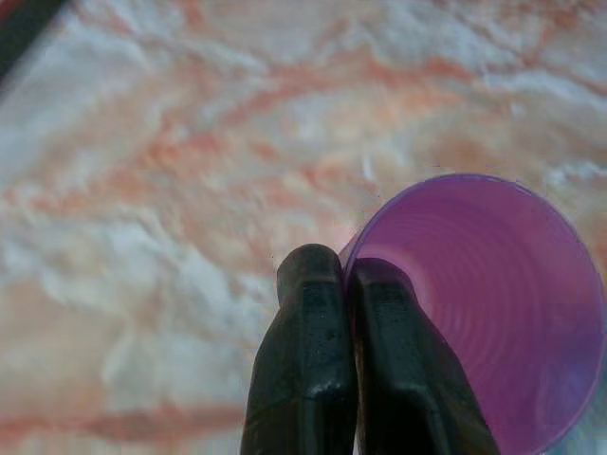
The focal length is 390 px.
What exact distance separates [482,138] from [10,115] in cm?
43.9

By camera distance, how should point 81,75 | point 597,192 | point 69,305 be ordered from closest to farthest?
1. point 69,305
2. point 597,192
3. point 81,75

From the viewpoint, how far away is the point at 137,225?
0.900 ft

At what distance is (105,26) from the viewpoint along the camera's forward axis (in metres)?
0.455

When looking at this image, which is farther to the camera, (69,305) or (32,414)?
(69,305)

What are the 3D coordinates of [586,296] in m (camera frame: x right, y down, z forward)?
(0.075, 0.019, 0.100)

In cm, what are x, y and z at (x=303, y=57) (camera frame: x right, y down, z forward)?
(-0.4, -19.2, 43.9)

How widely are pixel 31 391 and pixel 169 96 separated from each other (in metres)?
0.276

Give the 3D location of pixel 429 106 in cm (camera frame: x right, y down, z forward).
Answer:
(12.9, -12.2, 39.6)

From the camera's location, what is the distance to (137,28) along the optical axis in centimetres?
45.5

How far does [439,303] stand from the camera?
149 millimetres

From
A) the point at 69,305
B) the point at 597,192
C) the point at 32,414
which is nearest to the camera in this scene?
the point at 32,414

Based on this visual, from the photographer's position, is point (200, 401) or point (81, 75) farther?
point (81, 75)

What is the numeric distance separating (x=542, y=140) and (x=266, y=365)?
1.341 ft

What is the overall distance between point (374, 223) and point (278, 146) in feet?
0.796

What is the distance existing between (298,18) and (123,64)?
9.18 inches

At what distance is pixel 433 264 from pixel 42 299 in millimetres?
233

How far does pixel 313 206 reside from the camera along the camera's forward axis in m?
0.298

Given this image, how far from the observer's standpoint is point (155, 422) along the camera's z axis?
19.7 cm

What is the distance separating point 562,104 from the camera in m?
0.420

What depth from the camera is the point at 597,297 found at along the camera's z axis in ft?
0.321

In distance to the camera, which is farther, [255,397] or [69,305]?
[69,305]

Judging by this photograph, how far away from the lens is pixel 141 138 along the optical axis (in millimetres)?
333
